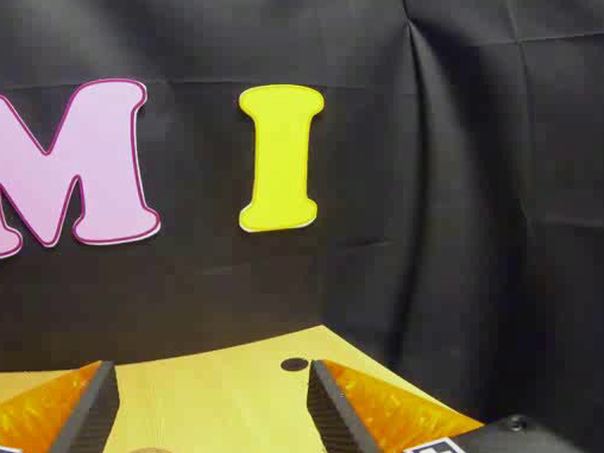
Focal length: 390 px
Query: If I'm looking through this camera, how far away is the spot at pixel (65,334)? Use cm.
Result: ~60 cm
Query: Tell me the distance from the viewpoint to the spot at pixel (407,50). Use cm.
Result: ~89 cm
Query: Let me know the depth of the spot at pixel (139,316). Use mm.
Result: ~658 mm
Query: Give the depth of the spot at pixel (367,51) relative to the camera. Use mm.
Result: ~818 mm
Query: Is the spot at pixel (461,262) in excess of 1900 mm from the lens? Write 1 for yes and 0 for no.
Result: 0
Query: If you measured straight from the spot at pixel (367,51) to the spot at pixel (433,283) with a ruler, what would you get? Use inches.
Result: ~25 in
